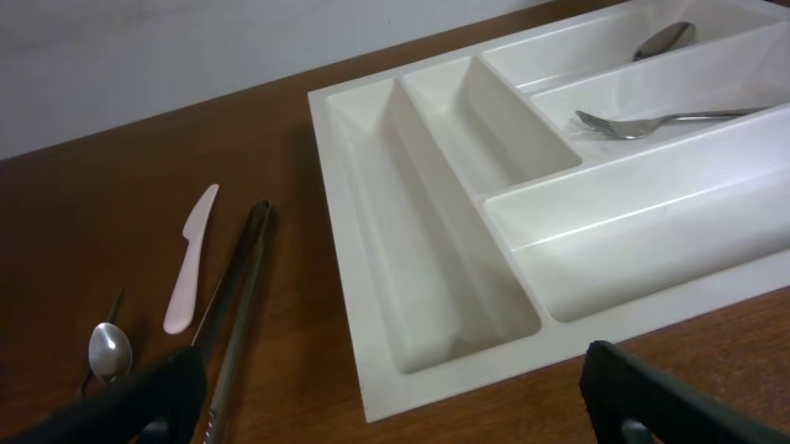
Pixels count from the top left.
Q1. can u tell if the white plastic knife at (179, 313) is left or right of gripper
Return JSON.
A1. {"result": "left"}

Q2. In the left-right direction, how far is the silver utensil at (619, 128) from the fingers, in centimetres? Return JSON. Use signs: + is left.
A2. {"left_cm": -19.7}

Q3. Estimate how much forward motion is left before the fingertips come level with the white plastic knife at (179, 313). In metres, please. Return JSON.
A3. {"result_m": 0.162}

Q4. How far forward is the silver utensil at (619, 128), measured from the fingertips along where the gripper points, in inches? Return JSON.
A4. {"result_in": 11.2}

